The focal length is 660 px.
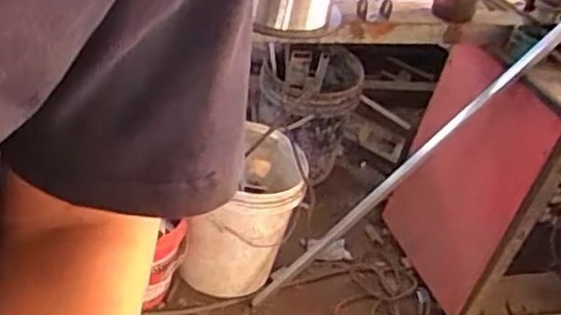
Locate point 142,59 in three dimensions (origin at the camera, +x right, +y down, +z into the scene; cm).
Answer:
(-5.7, -4.0, 26.6)

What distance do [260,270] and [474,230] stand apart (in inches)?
19.73

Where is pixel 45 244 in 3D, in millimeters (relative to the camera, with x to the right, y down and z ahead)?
(-120, 45, 322)

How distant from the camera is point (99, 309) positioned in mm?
316

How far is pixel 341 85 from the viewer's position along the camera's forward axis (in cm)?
191.6

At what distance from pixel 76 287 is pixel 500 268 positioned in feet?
4.479

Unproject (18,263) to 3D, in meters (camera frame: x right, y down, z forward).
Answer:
(-0.134, 0.054, 0.319)

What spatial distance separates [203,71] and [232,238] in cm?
126.1

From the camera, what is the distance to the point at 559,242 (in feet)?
6.074

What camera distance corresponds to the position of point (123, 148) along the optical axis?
0.274 metres

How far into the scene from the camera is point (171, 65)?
0.268 meters

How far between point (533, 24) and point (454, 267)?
1.868 ft

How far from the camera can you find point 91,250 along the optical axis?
321 mm

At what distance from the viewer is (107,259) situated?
321 mm

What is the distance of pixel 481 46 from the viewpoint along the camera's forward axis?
62.13 inches

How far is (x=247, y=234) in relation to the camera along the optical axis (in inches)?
58.86

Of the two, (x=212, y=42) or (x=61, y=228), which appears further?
(x=61, y=228)

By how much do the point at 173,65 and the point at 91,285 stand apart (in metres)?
0.124

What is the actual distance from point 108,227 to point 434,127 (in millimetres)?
1377
